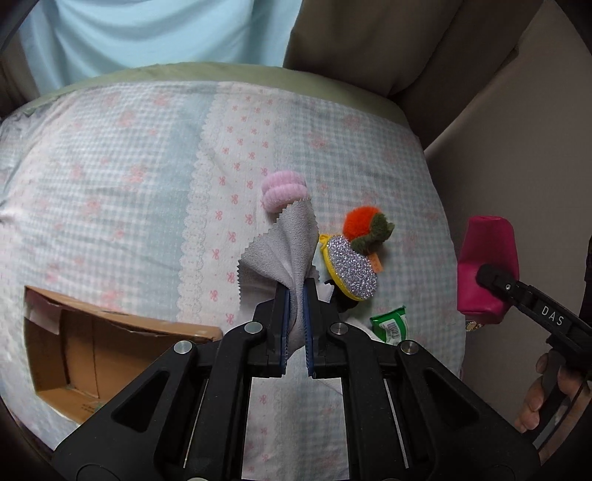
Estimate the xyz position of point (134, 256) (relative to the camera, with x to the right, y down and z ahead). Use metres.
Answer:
(-0.250, 0.047, 0.286)

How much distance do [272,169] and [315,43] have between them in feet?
1.343

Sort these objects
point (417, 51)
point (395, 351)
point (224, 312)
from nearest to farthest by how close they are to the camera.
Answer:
point (395, 351), point (224, 312), point (417, 51)

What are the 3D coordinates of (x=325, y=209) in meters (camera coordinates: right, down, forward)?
(0.049, -0.030, 0.390)

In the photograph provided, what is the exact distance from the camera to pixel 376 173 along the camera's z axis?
44.0cm

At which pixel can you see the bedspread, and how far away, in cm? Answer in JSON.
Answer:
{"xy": [111, 185], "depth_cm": 30.6}

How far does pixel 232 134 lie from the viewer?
397 mm

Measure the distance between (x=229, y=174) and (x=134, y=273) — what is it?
22.7 centimetres

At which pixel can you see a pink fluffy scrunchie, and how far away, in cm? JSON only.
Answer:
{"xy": [283, 191], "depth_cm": 32.6}

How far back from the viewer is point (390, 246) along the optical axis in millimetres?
393

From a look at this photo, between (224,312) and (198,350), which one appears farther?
(224,312)

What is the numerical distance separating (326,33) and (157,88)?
1.455 ft

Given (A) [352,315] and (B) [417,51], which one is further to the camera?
(B) [417,51]

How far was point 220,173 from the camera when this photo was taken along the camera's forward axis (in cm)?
36.6

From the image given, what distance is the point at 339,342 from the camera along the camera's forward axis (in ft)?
0.222

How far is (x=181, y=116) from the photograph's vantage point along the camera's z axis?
1.262ft

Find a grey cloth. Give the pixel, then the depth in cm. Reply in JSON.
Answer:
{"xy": [285, 248], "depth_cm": 11.8}

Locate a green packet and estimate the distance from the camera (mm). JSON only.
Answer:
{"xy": [390, 326], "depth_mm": 300}

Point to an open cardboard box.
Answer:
(93,352)

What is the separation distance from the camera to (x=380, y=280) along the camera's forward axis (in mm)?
366

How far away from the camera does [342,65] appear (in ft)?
1.701

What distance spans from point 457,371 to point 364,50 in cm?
80.1
